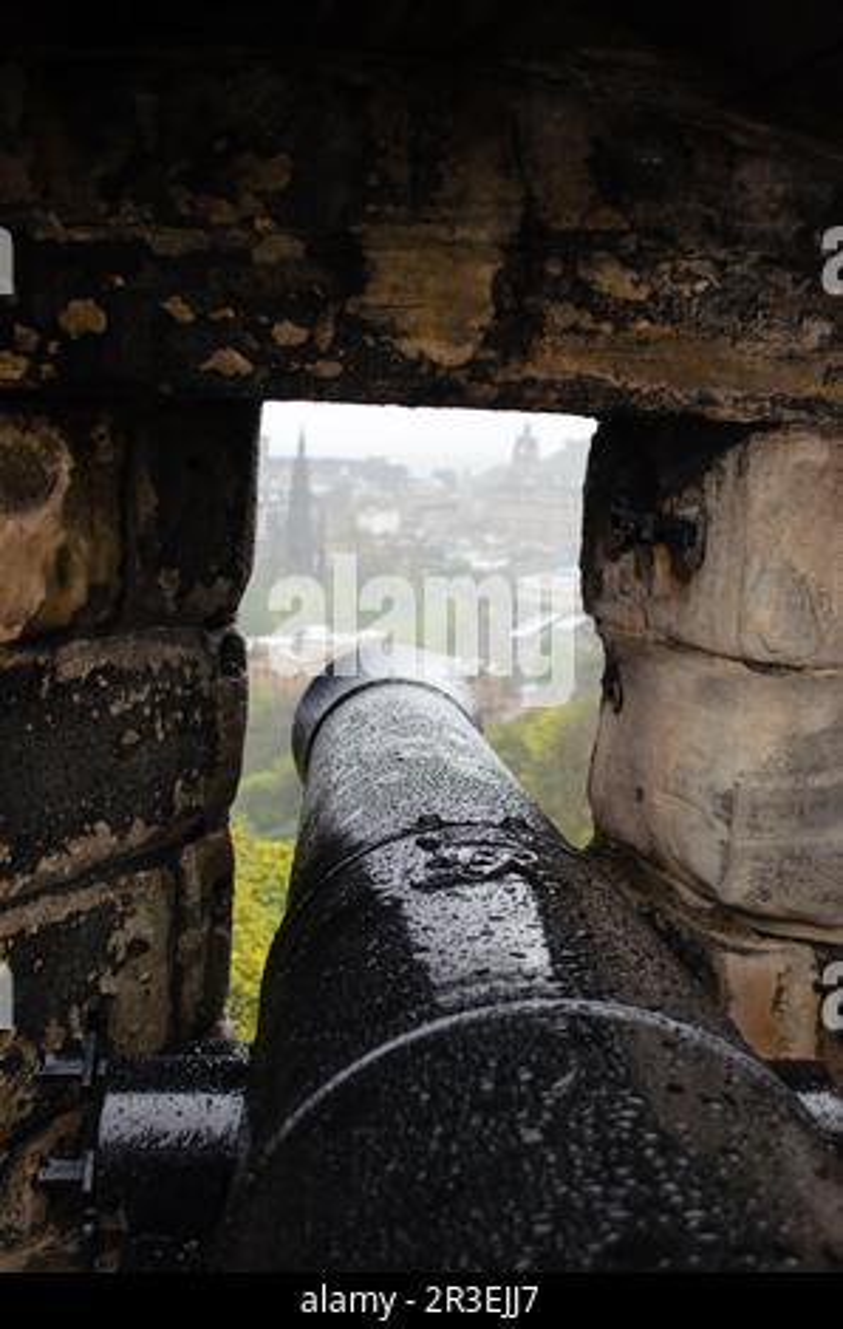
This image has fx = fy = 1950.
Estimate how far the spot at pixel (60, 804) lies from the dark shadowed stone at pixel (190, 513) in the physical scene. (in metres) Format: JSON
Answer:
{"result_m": 0.404}
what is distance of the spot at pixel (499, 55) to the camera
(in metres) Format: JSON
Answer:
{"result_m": 2.350}
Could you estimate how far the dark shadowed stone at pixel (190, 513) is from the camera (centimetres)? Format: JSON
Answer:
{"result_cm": 248.5}
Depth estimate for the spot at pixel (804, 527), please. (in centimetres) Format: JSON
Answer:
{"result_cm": 243.5}
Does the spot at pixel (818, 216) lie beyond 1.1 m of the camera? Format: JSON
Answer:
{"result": true}
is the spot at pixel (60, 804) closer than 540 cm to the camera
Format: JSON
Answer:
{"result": true}
